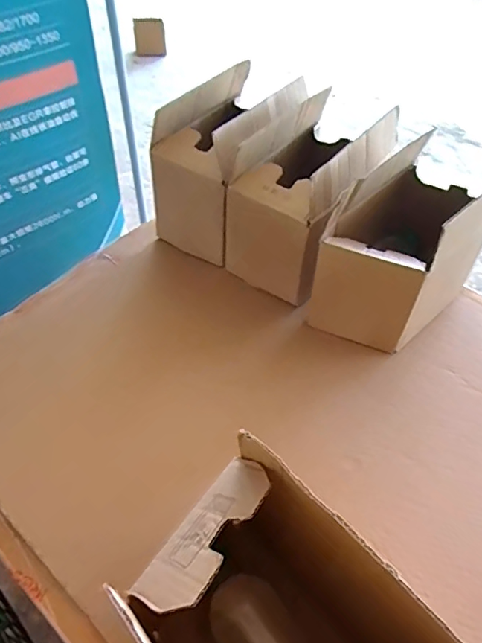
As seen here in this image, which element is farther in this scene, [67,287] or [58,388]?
[67,287]

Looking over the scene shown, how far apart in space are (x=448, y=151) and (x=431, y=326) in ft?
6.679

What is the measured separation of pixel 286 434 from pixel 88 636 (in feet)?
0.968

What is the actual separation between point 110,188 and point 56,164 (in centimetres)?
14.2

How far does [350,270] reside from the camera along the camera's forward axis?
616mm

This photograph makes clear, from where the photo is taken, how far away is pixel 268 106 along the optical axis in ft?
2.201

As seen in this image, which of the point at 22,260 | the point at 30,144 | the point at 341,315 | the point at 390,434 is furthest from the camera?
the point at 22,260

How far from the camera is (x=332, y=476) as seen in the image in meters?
0.570

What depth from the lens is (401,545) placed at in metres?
0.516

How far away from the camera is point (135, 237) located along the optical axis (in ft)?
2.645

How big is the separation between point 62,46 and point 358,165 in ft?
1.791

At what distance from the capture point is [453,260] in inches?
23.71

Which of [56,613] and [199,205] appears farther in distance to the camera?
[199,205]

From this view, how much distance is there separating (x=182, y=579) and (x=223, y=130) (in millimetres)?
512

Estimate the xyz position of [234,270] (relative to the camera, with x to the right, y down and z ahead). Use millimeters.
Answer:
(-10, -79, 758)

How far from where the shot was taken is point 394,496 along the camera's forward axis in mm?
554

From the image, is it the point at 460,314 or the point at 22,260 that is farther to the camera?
the point at 22,260

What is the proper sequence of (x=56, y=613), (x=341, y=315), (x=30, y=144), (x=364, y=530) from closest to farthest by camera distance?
(x=56, y=613)
(x=364, y=530)
(x=341, y=315)
(x=30, y=144)

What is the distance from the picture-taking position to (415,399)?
63.0 centimetres

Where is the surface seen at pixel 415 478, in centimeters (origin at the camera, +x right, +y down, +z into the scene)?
(20.2, 18.1, 56.6)

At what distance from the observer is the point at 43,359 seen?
64.7cm

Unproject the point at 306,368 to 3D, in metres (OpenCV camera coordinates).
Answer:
(0.089, 0.064, 0.670)

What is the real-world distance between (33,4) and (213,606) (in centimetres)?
84.6
